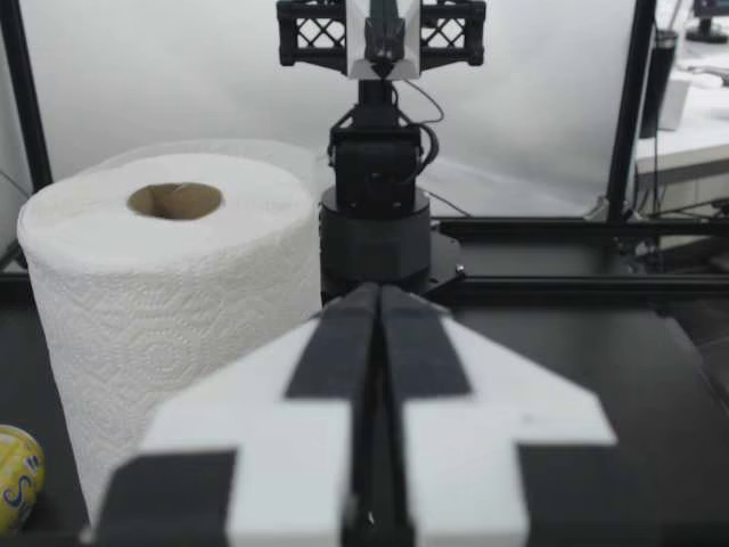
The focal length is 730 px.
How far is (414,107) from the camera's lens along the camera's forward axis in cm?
83.5

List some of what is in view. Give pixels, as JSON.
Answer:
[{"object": "roll", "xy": [172, 309]}]
